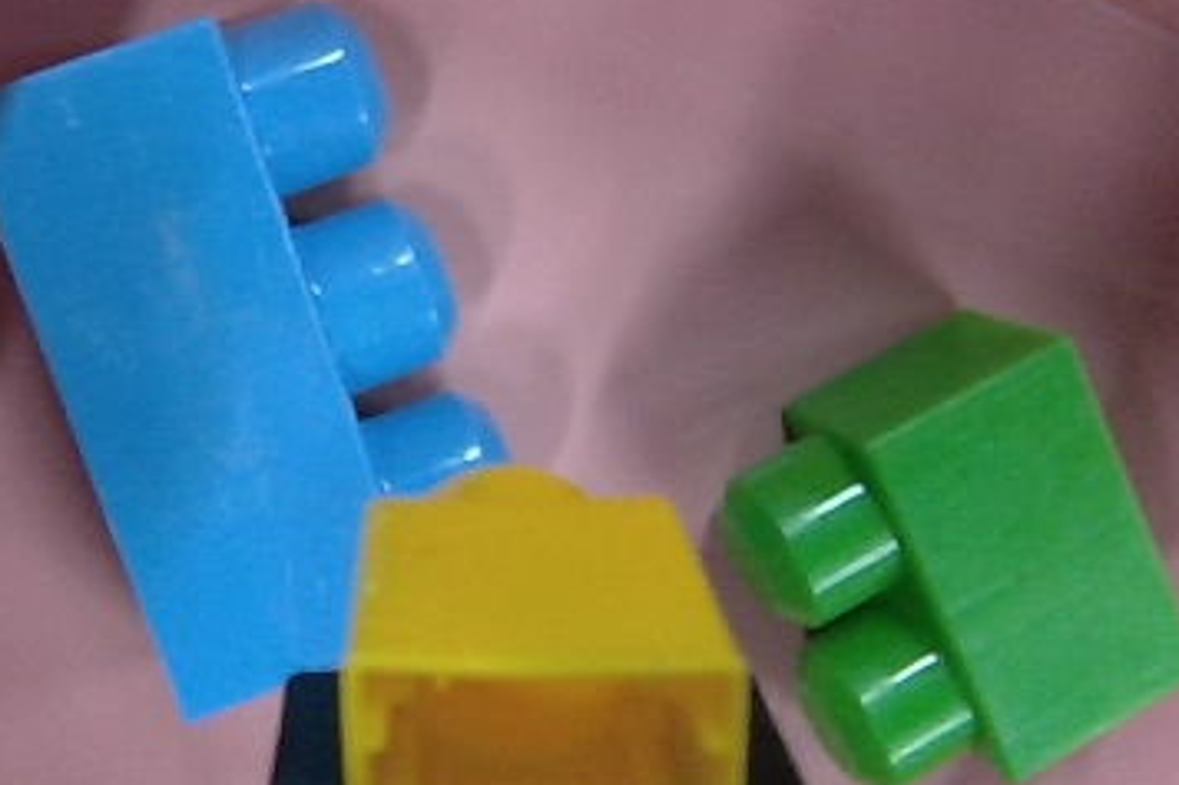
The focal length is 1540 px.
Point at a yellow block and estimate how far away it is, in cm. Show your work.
Pixel: (548, 683)
Edges: (342, 727), (746, 727)
Size in the image = 746 − 342 = 404 px
Real size ≈ 3.2 cm
Distance from the camera = focal length × real size / size in the image = 1540 × 3.2 / 404 = 12.2 cm
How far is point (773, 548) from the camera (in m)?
0.25
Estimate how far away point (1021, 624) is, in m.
0.24
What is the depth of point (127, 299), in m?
0.21
